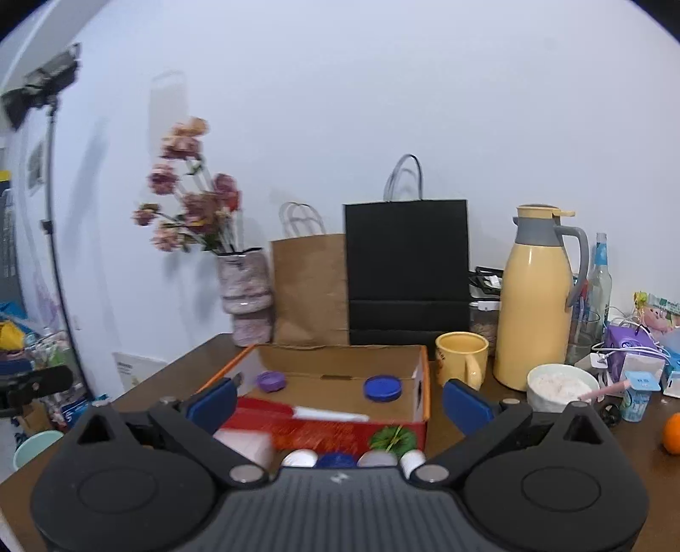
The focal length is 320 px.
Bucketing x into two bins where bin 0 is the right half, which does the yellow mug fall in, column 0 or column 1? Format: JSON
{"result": "column 0"}
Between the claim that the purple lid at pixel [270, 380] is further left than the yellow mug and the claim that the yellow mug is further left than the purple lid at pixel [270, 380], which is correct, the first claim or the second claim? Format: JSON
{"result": "the first claim"}
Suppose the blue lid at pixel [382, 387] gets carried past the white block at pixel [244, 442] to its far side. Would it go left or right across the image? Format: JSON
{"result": "left"}
